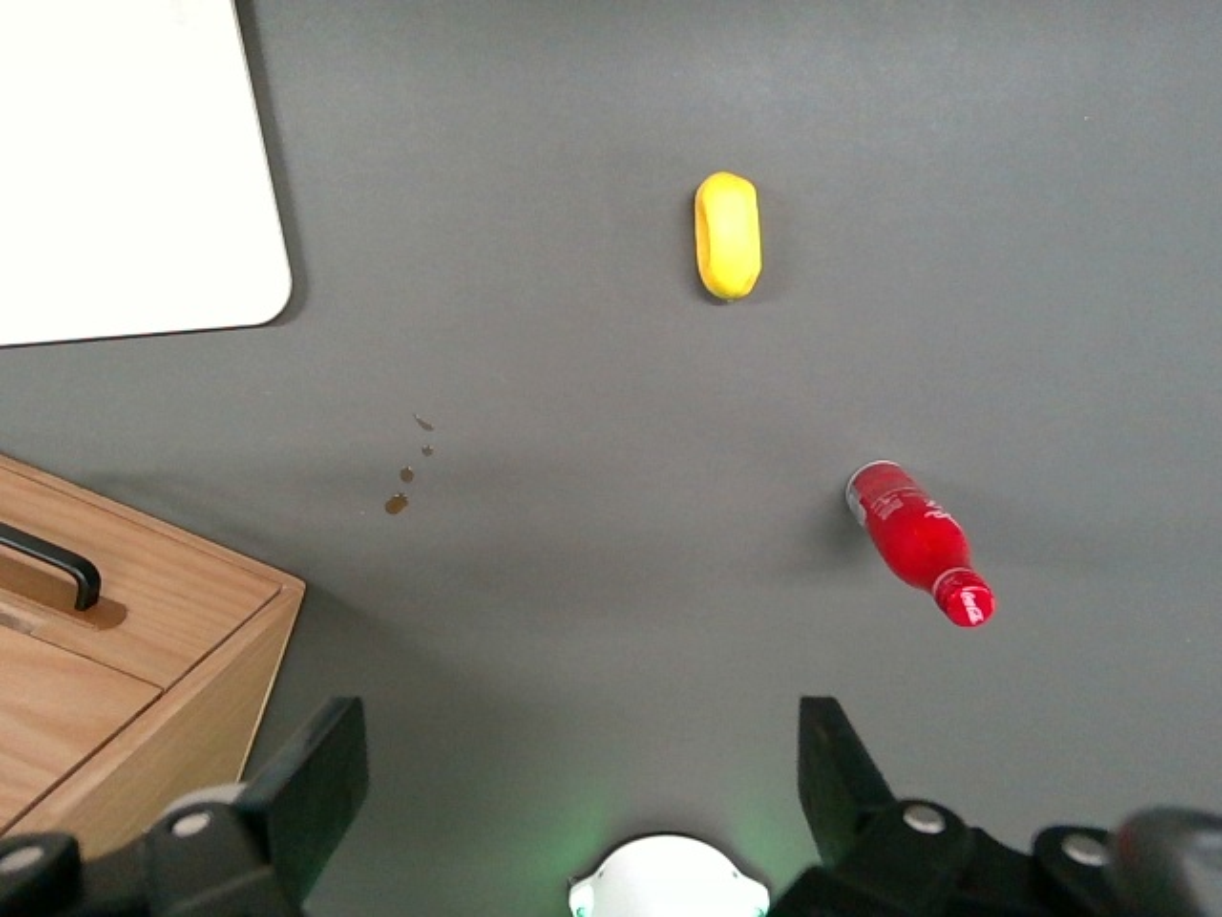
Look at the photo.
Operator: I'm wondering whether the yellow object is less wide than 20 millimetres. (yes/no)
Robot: No
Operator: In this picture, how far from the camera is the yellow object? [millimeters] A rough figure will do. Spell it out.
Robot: Four hundred seventy-eight millimetres
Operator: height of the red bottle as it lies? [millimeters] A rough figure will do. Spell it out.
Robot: One hundred eighty-six millimetres
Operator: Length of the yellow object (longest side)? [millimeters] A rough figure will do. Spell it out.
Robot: Eighty-one millimetres
